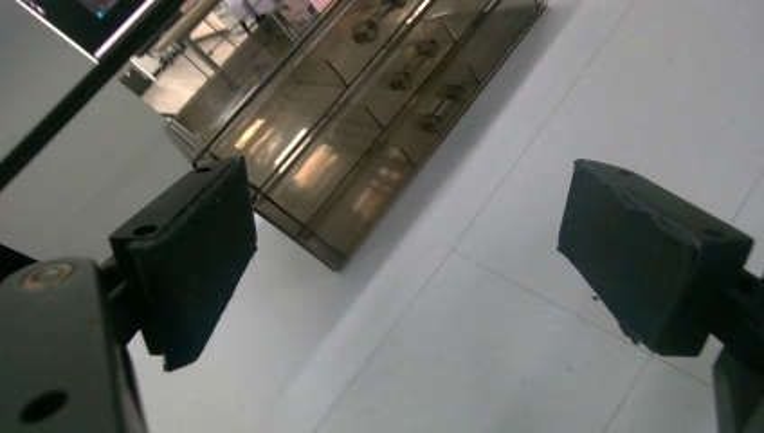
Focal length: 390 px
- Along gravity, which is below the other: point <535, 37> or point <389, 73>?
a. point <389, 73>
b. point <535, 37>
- b. point <535, 37>
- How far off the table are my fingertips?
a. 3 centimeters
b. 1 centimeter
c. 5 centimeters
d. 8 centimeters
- d. 8 centimeters
